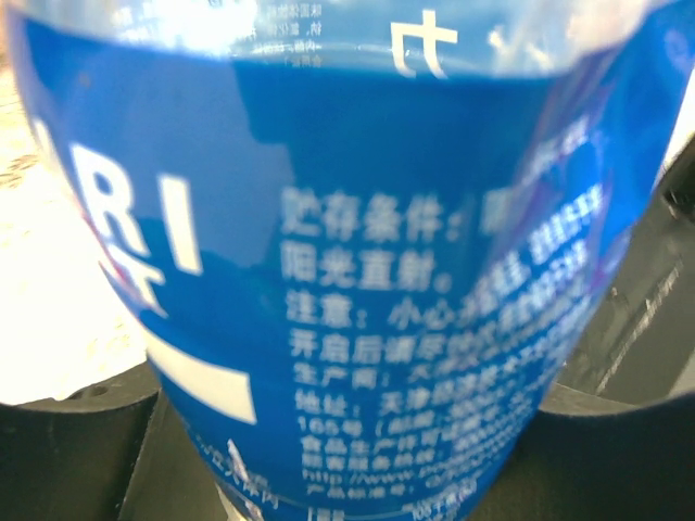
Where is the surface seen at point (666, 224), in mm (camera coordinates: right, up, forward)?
(344, 42, 442)

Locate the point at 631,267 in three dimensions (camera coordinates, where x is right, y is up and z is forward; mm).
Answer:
(295, -3, 424)

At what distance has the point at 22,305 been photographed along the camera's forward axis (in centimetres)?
34.6

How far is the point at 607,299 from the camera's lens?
41.4 centimetres

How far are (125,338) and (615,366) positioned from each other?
438 mm

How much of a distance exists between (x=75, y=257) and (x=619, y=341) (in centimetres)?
50.1

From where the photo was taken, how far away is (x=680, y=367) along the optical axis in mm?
402

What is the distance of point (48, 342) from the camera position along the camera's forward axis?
1.121ft

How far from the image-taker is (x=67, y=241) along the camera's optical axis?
0.364 metres

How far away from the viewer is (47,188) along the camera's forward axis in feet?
1.226

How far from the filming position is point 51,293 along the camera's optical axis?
1.154 feet

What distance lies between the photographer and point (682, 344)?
40.8cm

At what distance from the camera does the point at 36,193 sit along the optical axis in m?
0.371

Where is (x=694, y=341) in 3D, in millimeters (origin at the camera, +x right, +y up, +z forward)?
(347, -75, 411)
